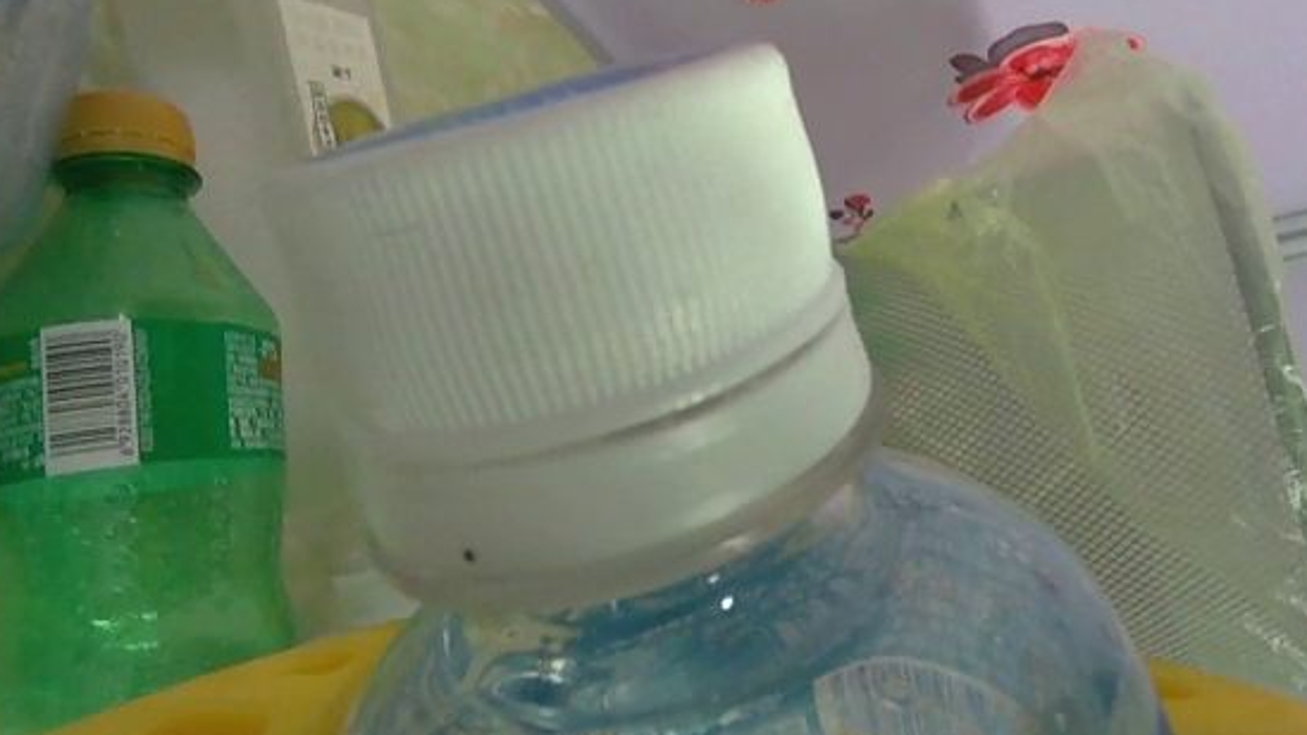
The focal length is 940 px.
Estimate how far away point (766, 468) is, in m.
0.070
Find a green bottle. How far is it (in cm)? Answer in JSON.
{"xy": [127, 480], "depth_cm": 19.2}
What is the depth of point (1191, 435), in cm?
29.0
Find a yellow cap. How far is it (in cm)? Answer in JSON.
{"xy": [113, 118], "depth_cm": 22.2}
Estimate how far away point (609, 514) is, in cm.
6.7
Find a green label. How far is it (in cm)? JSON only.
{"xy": [106, 392], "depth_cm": 19.3}
